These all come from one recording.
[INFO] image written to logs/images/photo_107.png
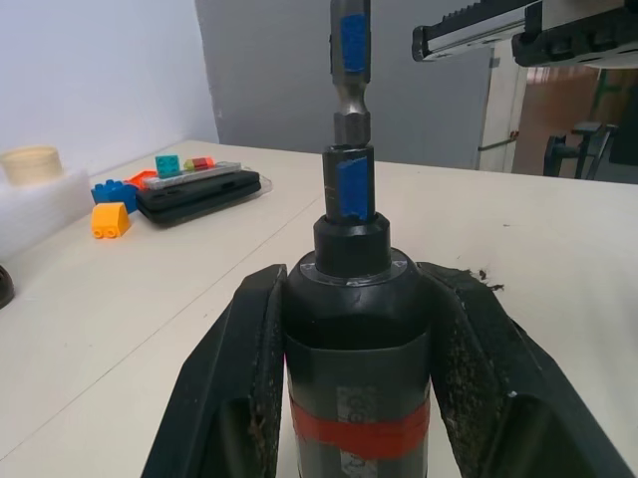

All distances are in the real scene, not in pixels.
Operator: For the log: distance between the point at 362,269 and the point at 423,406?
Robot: ~0.034 metres
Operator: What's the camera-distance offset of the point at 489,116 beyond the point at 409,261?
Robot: ~0.723 metres
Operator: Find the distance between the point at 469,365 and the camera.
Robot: ~0.066 metres
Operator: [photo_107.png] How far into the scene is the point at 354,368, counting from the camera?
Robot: ~0.077 metres
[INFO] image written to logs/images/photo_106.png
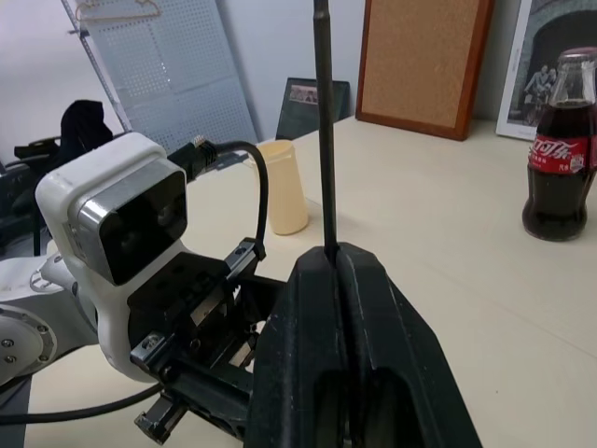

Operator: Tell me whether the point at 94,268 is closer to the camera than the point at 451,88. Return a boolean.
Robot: True
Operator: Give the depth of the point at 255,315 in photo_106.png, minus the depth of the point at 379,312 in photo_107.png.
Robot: 0.101 metres
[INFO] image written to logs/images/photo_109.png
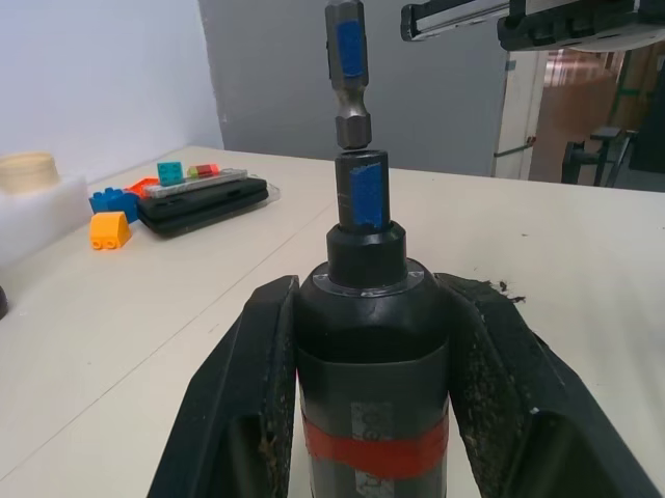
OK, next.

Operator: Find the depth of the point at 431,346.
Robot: ~0.077 metres
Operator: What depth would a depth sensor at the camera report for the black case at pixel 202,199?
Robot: ~0.491 metres
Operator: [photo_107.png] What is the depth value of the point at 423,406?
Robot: ~0.086 metres
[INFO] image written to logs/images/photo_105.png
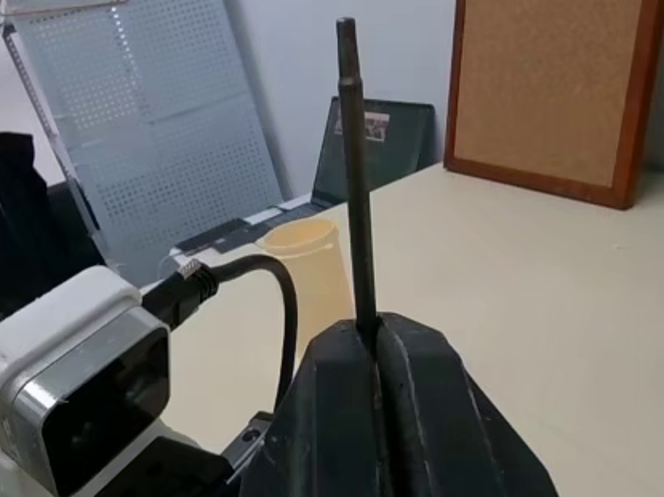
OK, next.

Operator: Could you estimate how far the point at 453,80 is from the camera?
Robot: ~0.806 metres
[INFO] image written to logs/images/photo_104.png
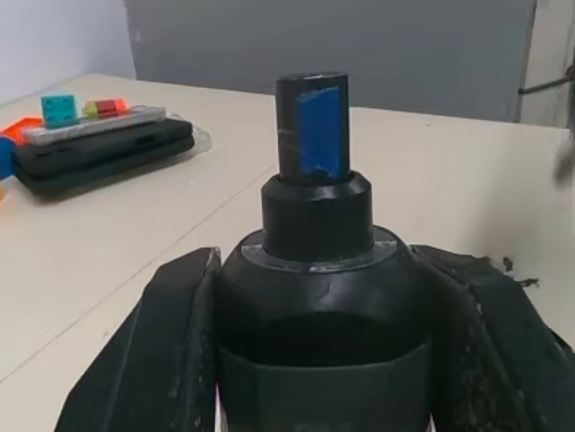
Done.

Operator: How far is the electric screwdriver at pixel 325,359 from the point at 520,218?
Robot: ~0.363 metres
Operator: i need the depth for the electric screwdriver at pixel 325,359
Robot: ~0.076 metres
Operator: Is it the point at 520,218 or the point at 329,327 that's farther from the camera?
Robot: The point at 520,218
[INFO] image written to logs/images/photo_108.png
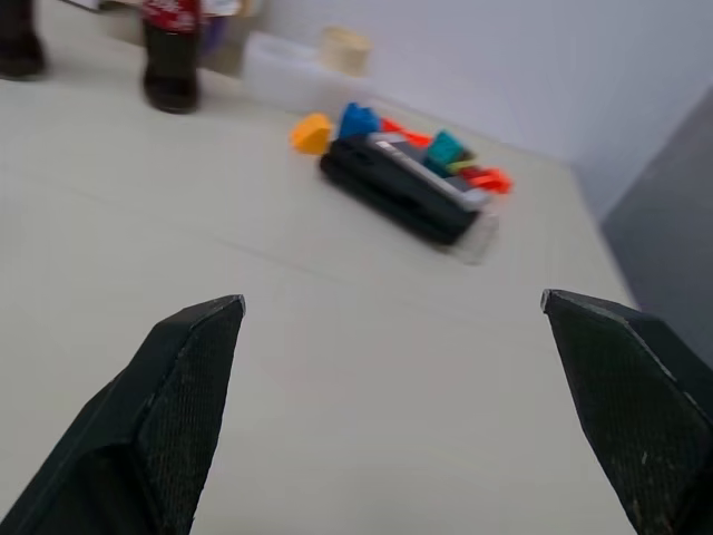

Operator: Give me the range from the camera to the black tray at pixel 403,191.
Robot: ~0.395 metres
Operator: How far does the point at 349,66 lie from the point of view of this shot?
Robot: ~0.507 metres
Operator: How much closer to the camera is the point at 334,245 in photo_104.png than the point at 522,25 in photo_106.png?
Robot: 0.445 metres
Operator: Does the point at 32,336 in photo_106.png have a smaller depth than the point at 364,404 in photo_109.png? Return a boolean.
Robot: False
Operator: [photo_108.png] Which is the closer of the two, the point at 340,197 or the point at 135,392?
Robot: The point at 135,392
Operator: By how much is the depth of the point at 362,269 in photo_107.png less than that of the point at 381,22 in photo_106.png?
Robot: 0.607 metres
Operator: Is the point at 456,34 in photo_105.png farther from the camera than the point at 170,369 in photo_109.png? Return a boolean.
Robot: True
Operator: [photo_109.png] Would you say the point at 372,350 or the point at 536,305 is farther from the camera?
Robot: The point at 536,305
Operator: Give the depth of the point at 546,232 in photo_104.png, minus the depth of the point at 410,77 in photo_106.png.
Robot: -0.272 metres
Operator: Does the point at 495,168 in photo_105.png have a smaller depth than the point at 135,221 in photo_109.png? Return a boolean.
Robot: False
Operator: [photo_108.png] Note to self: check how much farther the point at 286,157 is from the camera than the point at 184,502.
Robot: ~0.363 metres
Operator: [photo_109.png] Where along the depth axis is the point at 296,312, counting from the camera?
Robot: ~0.083 metres
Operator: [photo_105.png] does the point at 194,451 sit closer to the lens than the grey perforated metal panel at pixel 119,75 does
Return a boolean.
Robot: True
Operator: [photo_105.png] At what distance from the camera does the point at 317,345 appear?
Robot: ~0.083 metres
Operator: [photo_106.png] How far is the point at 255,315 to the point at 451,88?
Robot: ~0.571 metres
